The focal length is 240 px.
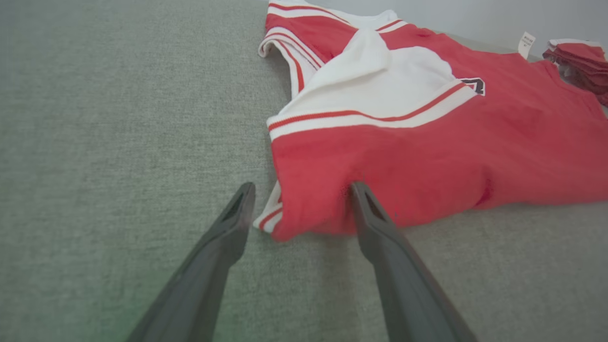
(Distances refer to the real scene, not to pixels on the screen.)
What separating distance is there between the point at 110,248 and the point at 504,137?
250 mm

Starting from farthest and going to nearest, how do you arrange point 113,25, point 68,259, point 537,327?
point 113,25
point 537,327
point 68,259

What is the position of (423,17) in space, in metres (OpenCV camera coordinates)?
(0.271, -0.348, 0.545)

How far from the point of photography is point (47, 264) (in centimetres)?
8.1

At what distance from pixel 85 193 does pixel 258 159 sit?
78mm

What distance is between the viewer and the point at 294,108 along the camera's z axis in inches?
5.36

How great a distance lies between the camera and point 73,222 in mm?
91

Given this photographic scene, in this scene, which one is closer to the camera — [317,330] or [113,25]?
[317,330]

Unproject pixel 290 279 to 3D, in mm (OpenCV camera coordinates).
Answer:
(-6, 47, 100)

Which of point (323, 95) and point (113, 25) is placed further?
point (113, 25)

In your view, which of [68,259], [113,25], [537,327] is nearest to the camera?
[68,259]

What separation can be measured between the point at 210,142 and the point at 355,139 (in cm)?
7.7

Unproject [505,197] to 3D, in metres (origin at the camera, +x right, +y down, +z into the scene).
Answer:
(0.123, 0.016, 0.142)

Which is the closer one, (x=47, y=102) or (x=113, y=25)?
(x=47, y=102)

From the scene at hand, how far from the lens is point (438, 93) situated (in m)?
0.18

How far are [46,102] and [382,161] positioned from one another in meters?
0.18

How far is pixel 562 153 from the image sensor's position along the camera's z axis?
0.621 feet

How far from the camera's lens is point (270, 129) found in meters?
0.13

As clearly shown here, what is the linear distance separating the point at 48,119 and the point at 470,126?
0.26 metres

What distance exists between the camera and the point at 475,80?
23.1cm

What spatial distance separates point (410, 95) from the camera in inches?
6.89

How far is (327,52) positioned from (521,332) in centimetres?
21.9

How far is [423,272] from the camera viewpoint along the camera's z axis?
6.5 centimetres
